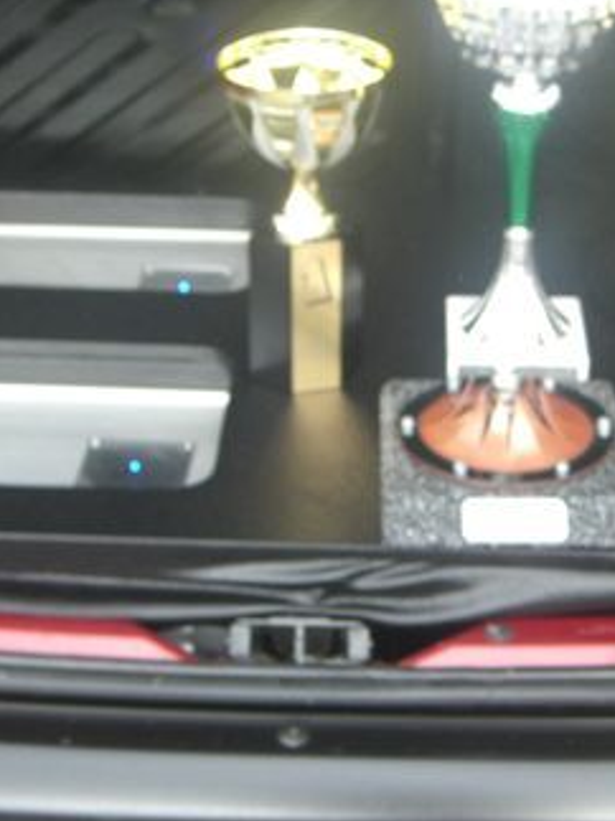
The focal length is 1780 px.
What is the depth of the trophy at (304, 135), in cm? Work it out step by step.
Opposite edges: (257, 32), (339, 389)
Real span ≈ 28.9 cm
Apparent span = √((339 − 257)² + (389 − 32)²) = 366 px
Depth = focal length × real span ÷ apparent span = 1780 × 28.9 ÷ 366 = 140.6 cm
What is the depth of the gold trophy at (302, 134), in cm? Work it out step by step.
Opposite edges: (254, 33), (338, 390)
Real span ≈ 29.0 cm
Apparent span = √((338 − 254)² + (390 − 33)²) = 367 px
Depth = focal length × real span ÷ apparent span = 1780 × 29.0 ÷ 367 = 140.7 cm
